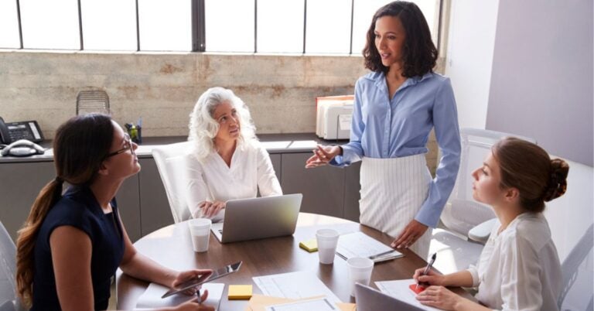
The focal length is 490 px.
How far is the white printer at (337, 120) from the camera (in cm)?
365.2
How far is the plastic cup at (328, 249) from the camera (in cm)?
168.5
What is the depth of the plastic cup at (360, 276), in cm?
148.6
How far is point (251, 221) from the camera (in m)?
1.841
